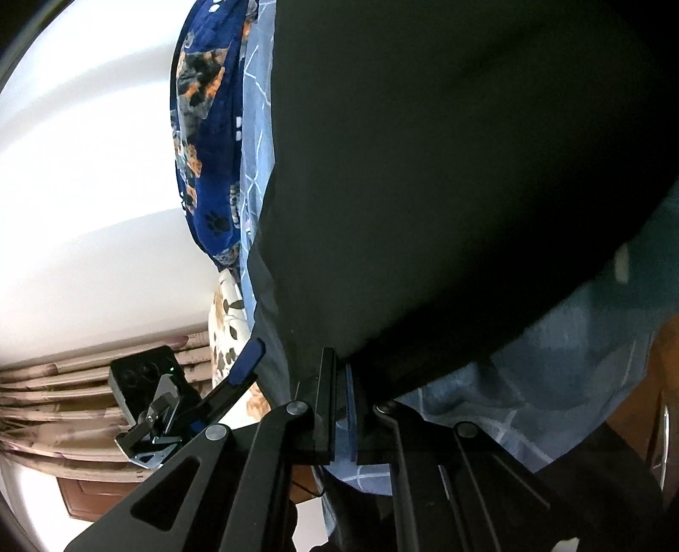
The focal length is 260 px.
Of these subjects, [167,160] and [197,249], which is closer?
[167,160]

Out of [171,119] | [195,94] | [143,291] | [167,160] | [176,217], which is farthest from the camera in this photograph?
[143,291]

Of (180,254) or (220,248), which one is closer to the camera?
(220,248)

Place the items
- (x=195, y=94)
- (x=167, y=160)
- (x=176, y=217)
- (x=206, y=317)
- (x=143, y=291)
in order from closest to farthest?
(x=195, y=94) → (x=167, y=160) → (x=176, y=217) → (x=143, y=291) → (x=206, y=317)

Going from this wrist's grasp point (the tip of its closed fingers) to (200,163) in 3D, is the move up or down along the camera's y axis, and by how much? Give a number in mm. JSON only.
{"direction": "up", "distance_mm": 279}

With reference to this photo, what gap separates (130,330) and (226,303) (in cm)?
70.2

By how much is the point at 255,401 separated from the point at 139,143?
82.2 cm

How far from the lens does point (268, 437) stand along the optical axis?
6.3cm

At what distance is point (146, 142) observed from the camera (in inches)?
18.10

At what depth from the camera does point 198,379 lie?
1032 mm

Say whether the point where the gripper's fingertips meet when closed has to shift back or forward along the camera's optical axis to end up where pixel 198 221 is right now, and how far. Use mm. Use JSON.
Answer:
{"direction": "forward", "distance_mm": 422}

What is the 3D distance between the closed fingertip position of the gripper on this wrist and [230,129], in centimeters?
44.9

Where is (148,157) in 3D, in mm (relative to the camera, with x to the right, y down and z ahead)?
(-521, -350, 498)

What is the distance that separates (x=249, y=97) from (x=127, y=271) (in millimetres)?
836

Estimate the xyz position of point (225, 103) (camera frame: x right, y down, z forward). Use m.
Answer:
(-0.198, -0.314, 0.333)

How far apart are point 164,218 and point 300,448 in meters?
0.861

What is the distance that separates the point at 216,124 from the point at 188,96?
0.283 ft

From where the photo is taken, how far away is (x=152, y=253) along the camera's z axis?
0.744 meters

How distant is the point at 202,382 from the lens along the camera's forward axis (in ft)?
3.431

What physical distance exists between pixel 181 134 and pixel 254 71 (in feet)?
0.880

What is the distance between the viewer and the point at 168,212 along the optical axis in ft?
2.179

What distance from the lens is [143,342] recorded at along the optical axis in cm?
108.6

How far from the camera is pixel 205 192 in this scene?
47.5 cm

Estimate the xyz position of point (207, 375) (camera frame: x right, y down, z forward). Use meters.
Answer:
(-0.626, 0.419, 1.057)

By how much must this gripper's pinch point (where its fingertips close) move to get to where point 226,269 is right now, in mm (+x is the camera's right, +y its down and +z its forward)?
(-415, -95, 751)

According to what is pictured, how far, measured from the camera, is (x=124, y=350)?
0.975 m
